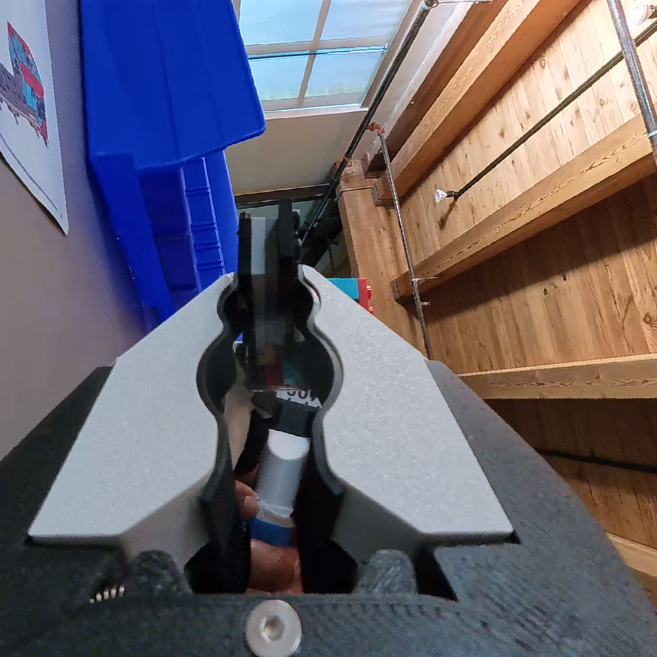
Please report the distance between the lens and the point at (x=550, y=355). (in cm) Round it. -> around 383 cm
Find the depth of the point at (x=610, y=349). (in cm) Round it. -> around 330 cm
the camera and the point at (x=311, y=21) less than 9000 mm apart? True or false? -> true
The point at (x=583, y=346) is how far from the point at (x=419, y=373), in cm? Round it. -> around 384 cm
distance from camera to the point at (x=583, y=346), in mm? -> around 3511 mm
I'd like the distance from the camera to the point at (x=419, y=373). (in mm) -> around 95 mm
